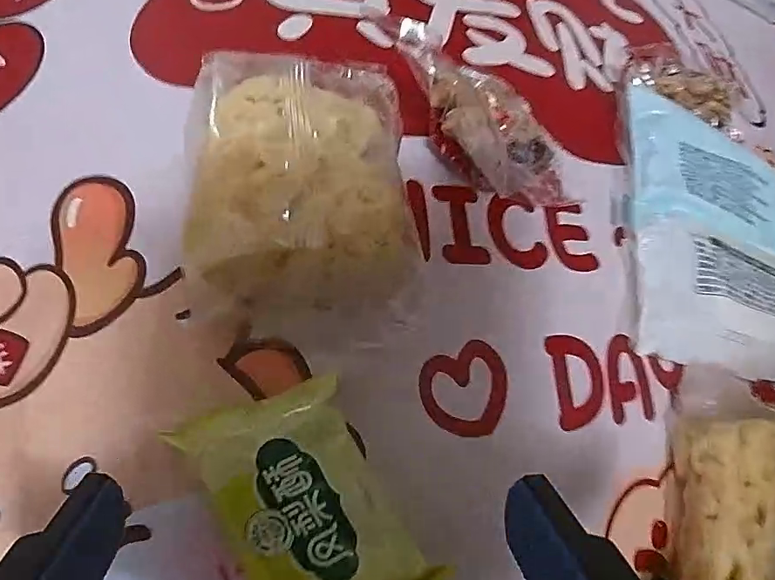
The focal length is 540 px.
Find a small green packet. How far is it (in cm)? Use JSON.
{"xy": [329, 559], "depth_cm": 11.8}
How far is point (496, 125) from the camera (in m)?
0.146
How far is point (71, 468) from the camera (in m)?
0.132
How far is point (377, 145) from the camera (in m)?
0.147
